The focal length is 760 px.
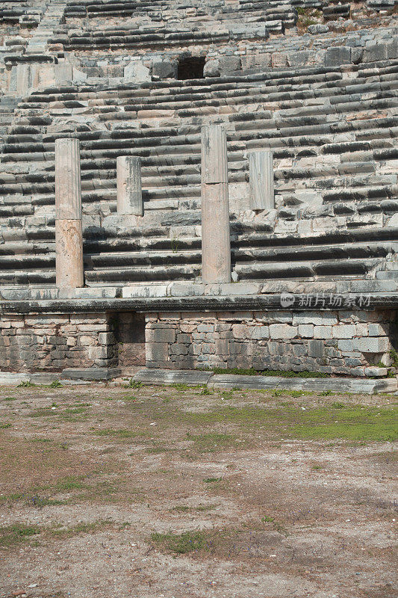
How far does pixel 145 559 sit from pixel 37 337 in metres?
8.58

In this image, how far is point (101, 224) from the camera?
49.8 feet

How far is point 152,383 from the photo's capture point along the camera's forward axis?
12.4 meters

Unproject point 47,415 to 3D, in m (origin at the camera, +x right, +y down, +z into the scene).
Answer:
(-2.05, 1.57, 10.23)

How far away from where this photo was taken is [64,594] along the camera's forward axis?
459 centimetres

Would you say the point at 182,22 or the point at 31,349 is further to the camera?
the point at 182,22

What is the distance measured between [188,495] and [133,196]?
9.81 metres

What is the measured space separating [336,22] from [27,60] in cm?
929

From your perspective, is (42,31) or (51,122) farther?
(42,31)

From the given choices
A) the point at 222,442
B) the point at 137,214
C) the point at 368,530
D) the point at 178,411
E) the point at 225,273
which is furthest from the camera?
the point at 137,214

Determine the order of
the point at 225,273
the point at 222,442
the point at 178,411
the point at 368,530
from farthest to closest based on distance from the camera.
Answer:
the point at 225,273 → the point at 178,411 → the point at 222,442 → the point at 368,530

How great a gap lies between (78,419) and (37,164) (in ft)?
31.1

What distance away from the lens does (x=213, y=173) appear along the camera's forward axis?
503 inches

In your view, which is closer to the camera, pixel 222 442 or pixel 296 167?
pixel 222 442

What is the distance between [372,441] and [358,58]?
14.1m

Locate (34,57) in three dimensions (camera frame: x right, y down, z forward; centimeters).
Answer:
(-485, -711, 2234)

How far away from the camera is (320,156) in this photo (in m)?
16.2

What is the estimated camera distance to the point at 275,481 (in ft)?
22.2

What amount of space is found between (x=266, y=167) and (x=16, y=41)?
12476mm

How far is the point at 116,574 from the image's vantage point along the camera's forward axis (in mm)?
4855

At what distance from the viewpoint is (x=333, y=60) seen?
2014 centimetres

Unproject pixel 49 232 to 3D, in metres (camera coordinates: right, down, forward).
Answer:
(-3.03, -1.36, 15.35)

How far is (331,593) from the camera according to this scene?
4.49m
